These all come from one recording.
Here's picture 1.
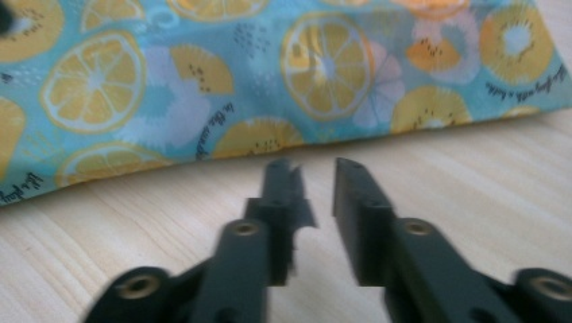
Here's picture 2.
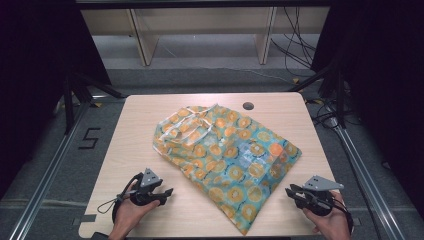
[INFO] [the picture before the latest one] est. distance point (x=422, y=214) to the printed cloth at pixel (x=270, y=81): 10 centimeters
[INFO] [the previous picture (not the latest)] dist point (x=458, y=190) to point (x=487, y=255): 3 centimeters
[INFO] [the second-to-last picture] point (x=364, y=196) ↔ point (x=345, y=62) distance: 9 centimeters
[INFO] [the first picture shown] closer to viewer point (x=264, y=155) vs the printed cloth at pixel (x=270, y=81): the printed cloth at pixel (x=270, y=81)
